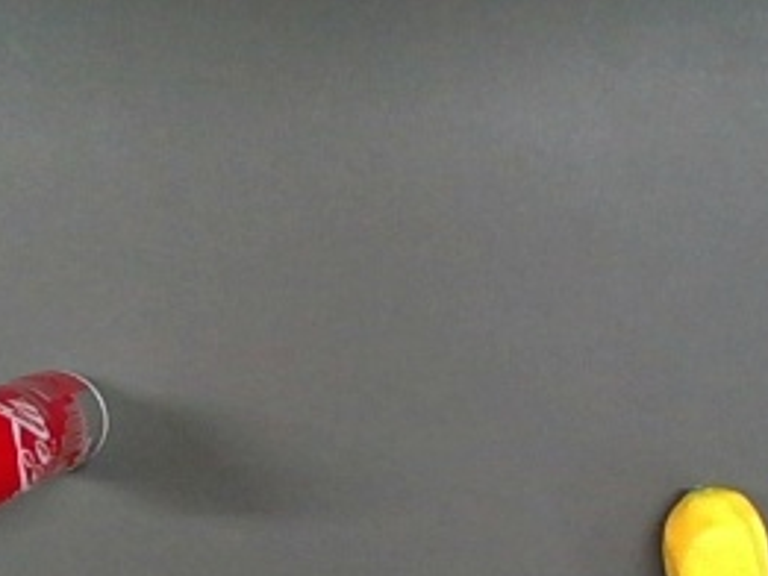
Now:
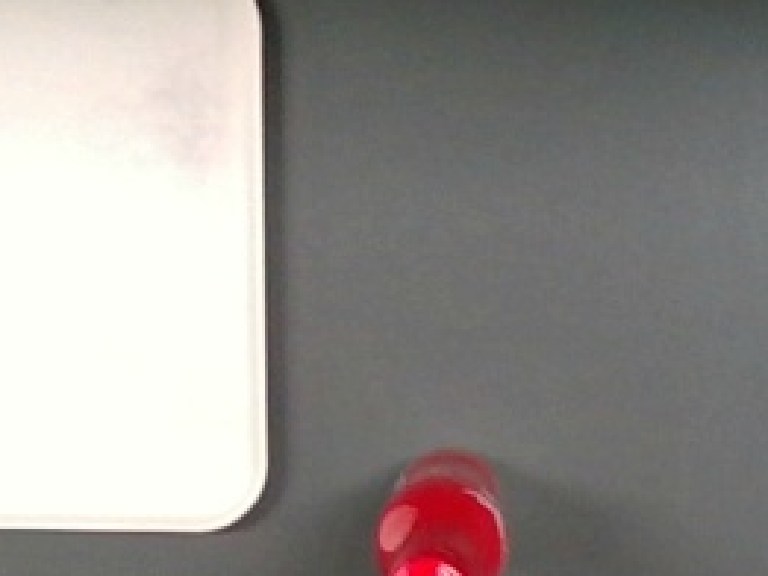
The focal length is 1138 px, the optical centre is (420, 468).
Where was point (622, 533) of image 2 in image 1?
[218, 443]
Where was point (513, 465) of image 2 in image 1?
[113, 385]
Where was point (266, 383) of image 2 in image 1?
out of view
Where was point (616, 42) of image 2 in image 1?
out of view
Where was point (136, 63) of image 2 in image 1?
out of view
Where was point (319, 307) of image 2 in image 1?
out of view
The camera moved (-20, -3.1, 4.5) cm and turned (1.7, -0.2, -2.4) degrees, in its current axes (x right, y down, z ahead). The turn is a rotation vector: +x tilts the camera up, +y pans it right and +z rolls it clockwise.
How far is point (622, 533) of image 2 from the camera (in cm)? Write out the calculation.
Same point in image 1: (218, 443)
Lens distortion: small
With the camera's turn undone = (218, 443) rotated by (-1.7, 0.2, 2.4) degrees = (223, 468)
Parallax in x = 223 - 622 = -399 px
Pixels from centre = 223 - 420 = -197 px
Depth = (focal length × move right - pixels from centre × move ahead) / parallax = (1138 × (-20) - (-197) × 4.5) / (-399) = (-22760 - (-886.5)) / (-399) = -21873.5 / (-399) = 54.8 cm
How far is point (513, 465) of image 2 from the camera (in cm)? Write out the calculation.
Same point in image 1: (113, 385)
Lens distortion: small
With the camera's turn undone = (113, 385) rotated by (-1.7, 0.2, 2.4) degrees = (121, 406)
Parallax in x = 121 - 513 = -392 px
Pixels from centre = 121 - 420 = -299 px
Depth = (focal length × move right - pixels from centre × move ahead) / parallax = (1138 × (-20) - (-299) × 4.5) / (-392) = (-22760 - (-1345.5)) / (-392) = -21414.5 / (-392) = 54.6 cm
